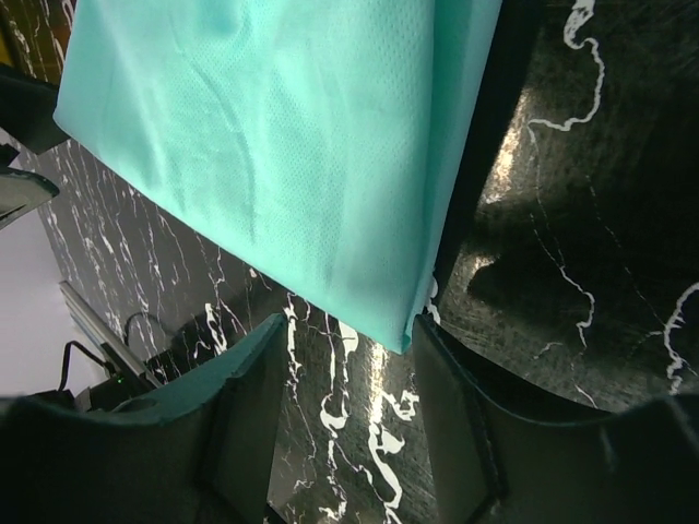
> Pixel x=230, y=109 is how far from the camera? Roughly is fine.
The distance from the camera to pixel x=230, y=109 is 7 inches.
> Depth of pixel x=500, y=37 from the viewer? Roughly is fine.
From where the picture was taken, pixel x=500, y=37 is about 5 inches away.
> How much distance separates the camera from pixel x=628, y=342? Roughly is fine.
Pixel x=628, y=342 has a depth from the camera of 5 inches.
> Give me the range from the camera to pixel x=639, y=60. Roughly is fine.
From where the picture was taken, pixel x=639, y=60 is about 4 inches away.
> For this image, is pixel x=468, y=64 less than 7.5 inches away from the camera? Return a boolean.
True
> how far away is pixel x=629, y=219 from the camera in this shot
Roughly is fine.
The camera's distance to pixel x=629, y=219 comes out to 4 inches.
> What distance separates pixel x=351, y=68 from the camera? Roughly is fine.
In this image, the depth of pixel x=351, y=68 is roughly 5 inches.
